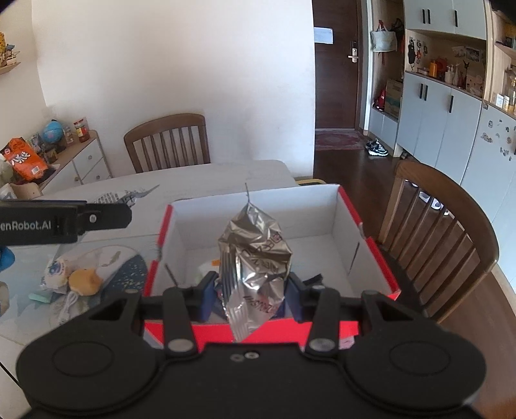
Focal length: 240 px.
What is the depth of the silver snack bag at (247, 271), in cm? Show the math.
Real size ≈ 3.7 cm
Edges: (219, 272), (289, 270)
Size in the image = √((289 - 219)² + (272 - 270)²) = 70 px
Distance = focal length × real size / size in the image = 240 × 3.7 / 70 = 12.7 cm
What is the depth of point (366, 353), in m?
0.049
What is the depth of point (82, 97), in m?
1.004
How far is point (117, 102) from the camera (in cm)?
107.6
